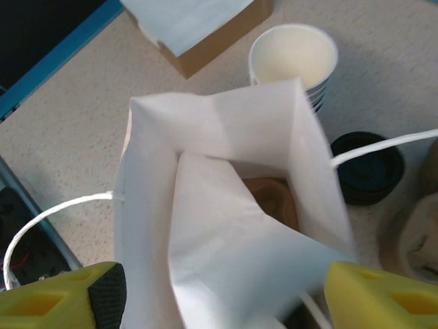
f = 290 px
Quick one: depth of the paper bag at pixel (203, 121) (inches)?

About 8.9 inches.

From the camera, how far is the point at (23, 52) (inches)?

About 23.6 inches.

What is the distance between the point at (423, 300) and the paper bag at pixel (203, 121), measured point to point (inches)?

About 7.2 inches.

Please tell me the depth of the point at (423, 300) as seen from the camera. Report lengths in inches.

About 2.7 inches.

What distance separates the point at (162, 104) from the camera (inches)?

About 8.1 inches.

